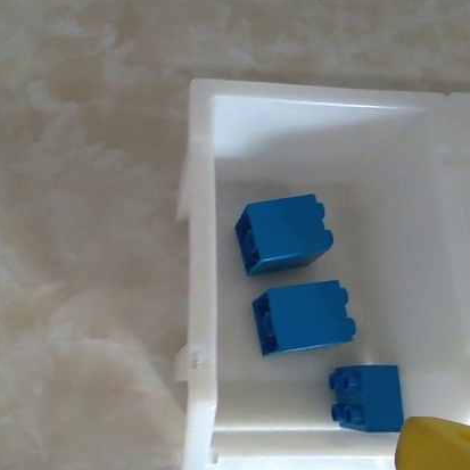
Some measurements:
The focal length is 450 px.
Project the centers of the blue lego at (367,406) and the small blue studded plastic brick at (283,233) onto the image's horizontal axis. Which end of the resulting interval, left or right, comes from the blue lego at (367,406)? right
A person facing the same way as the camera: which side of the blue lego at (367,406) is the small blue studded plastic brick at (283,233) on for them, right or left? left
